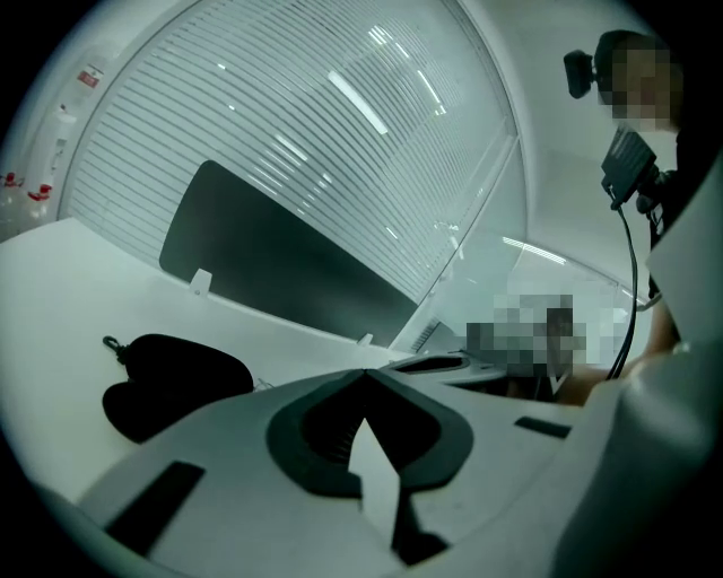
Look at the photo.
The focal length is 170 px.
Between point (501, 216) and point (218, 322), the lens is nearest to point (218, 322).
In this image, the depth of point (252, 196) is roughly ten inches.
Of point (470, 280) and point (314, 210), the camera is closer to point (314, 210).
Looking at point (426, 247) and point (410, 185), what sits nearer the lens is point (410, 185).
